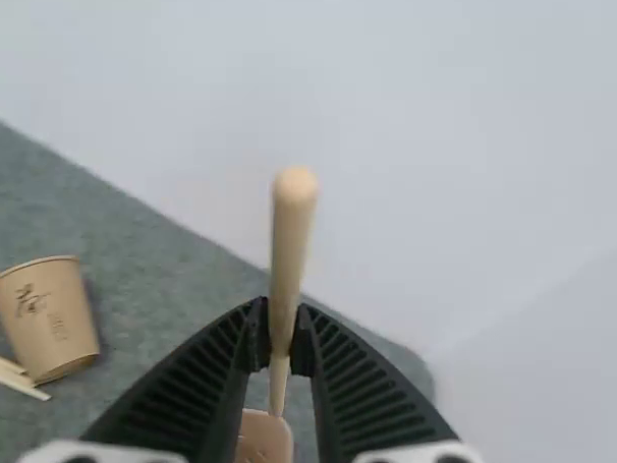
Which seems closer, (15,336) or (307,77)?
(15,336)

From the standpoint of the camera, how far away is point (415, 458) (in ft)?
0.24

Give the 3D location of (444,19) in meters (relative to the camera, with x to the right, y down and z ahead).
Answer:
(0.126, -0.196, 0.423)

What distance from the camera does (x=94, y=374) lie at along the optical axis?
410mm

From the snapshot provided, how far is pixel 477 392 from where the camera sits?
65.1 cm

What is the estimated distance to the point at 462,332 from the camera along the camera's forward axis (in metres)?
0.71

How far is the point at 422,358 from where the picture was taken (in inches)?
29.06

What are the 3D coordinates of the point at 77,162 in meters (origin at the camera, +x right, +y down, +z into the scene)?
(-0.280, -0.084, 0.566)

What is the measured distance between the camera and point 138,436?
3.21 inches

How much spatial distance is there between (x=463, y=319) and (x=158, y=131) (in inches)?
20.06

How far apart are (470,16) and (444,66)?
0.05 metres

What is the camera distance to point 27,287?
1.213 ft

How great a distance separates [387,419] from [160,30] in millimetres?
471

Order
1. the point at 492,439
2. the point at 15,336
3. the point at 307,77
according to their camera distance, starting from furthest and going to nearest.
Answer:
the point at 492,439
the point at 307,77
the point at 15,336

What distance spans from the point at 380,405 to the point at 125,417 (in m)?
0.05

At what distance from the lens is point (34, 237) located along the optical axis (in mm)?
471

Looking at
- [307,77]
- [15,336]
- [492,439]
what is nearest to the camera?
[15,336]

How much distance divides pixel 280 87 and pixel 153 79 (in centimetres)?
13.6

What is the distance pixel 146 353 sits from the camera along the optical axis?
1.476 feet

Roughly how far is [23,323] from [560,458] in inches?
22.06

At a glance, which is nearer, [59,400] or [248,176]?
[59,400]

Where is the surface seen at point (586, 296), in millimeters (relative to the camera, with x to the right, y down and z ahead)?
(356, 83, 583)

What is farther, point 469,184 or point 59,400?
point 469,184
